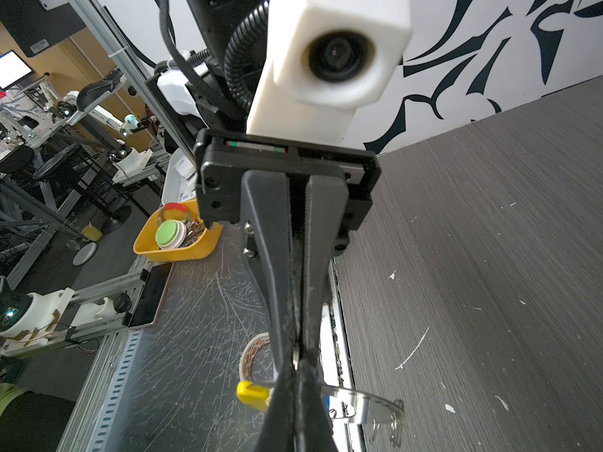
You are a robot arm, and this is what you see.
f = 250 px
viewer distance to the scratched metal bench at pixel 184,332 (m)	0.533
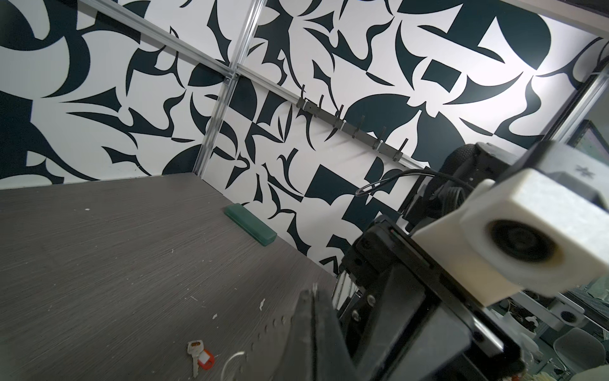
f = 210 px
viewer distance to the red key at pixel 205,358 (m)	0.361
